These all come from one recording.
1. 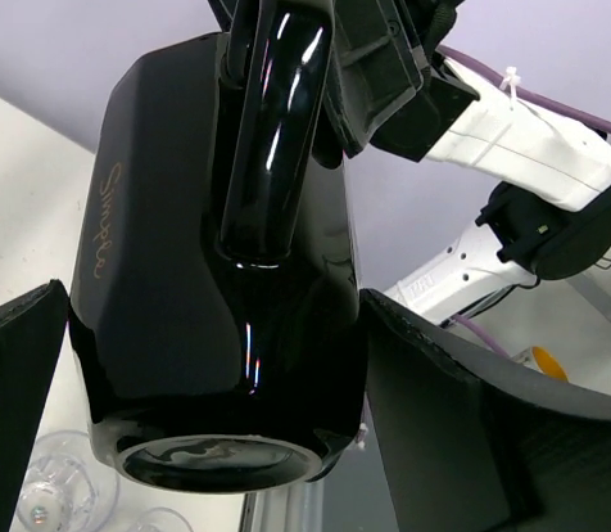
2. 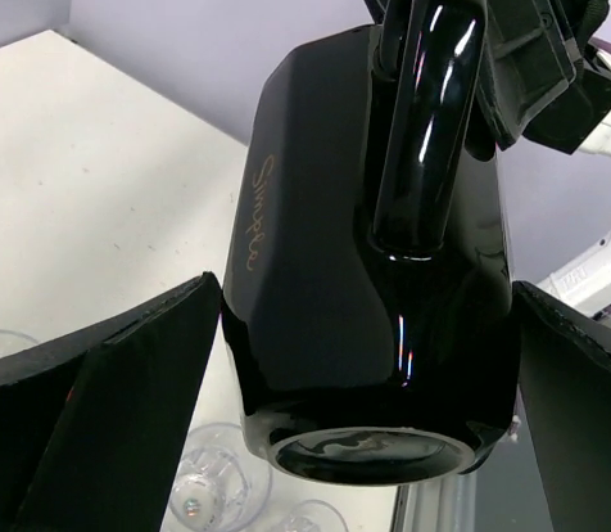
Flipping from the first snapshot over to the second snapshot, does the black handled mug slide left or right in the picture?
Right

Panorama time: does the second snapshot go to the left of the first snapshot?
Yes

